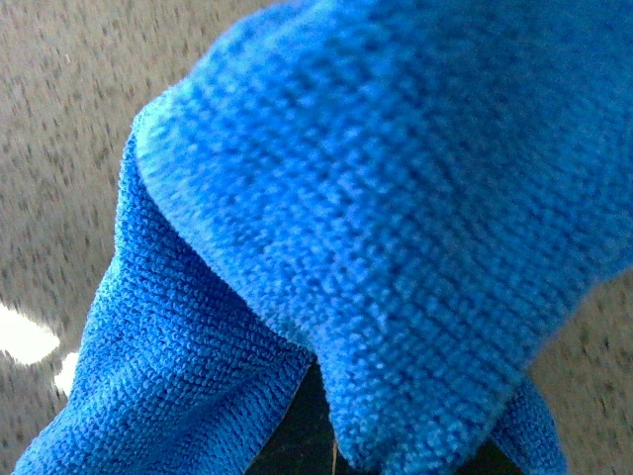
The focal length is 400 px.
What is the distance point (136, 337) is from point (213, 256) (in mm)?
33

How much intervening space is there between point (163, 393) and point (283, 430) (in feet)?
0.102

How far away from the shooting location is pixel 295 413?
6.2cm

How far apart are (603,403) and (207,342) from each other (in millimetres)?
116

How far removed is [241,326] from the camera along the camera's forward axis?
0.079 meters

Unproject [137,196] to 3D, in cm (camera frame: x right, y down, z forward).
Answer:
(-3.0, -0.8, 6.7)

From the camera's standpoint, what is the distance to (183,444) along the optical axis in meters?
0.092

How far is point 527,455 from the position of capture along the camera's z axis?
91 millimetres

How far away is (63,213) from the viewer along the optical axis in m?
0.134

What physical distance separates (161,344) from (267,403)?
0.028 m

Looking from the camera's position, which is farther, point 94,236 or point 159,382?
point 94,236

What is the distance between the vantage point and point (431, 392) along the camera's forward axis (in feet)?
0.182

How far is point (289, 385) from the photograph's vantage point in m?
0.088

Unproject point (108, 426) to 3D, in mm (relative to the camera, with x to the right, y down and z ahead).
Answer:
(-42, 37, 78)

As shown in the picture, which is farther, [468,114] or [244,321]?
[244,321]

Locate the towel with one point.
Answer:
[376,198]

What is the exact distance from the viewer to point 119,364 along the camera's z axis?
0.080m

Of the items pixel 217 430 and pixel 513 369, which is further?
pixel 217 430
